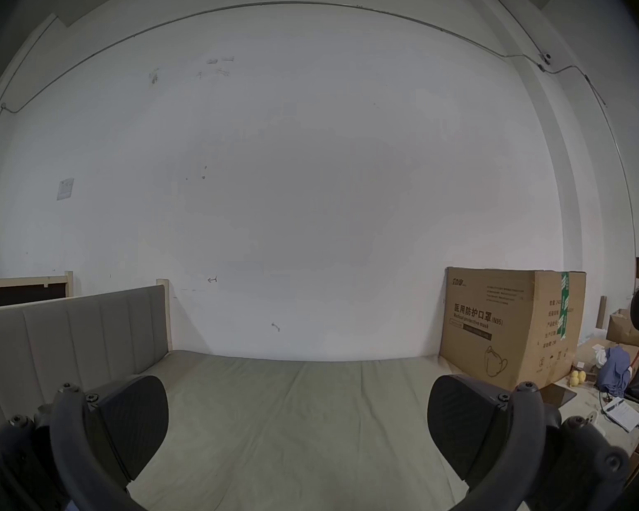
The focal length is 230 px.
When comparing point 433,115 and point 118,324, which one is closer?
point 118,324

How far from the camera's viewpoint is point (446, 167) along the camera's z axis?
47.90 inches

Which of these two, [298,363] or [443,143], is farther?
[443,143]

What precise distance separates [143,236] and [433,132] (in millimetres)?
1826

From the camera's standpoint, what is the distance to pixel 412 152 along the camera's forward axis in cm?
120.3

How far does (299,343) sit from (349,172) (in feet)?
2.985

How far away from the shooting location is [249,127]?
3.738 feet

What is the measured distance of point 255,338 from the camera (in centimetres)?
110.4

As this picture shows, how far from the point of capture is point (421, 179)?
1.202 m

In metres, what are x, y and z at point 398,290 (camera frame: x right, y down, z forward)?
(0.412, 0.180, 1.174)

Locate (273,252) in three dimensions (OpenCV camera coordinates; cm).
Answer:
(-22.5, -1.5, 112.9)

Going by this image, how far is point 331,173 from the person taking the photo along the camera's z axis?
1164 mm

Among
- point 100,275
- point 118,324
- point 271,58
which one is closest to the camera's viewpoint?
point 118,324

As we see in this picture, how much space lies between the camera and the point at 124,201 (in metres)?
1.061

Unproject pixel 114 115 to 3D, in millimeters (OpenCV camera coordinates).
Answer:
(-1469, -1069, 1058)

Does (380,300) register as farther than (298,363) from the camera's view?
Yes

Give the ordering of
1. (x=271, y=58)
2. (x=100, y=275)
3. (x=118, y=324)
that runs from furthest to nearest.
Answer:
(x=271, y=58) → (x=100, y=275) → (x=118, y=324)

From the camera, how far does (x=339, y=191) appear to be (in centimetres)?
116.5

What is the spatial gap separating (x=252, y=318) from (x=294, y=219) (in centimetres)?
53.7

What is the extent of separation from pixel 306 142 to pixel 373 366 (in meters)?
1.192

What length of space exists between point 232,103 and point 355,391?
63.26 inches

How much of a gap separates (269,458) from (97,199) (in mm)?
1718

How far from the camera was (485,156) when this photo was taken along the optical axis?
1243mm
